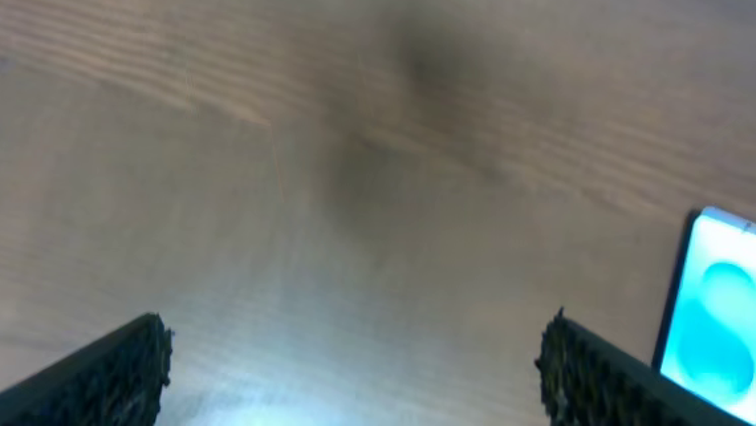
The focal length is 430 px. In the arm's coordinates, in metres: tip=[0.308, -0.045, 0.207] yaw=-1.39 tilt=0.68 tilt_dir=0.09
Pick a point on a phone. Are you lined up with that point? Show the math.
Phone: at (714, 353)
Spot straight below the gripper: (334, 301)
Gap right in the picture ~ 0.269 m
Gap up in the picture ~ -0.033 m
Picture right, in the arm's axes = (cos(yaw), sin(yaw)) = (cos(-1.39), sin(-1.39)) = (0.180, -0.984)
Picture up, in the arm's axes = (-sin(yaw), cos(yaw)) = (0.984, 0.180)
Move = gap right * picture right + gap up * picture up = 0.269 * (0.180, -0.984) + (-0.033) * (0.984, 0.180) = (0.016, -0.271) m
New position = tip + move = (0.308, -0.045) + (0.016, -0.271) = (0.324, -0.316) m
Distance to move = sqrt(0.016**2 + (-0.271)**2) = 0.271 m
Lined up (within 0.02 m)? 0.271 >= 0.02, so no
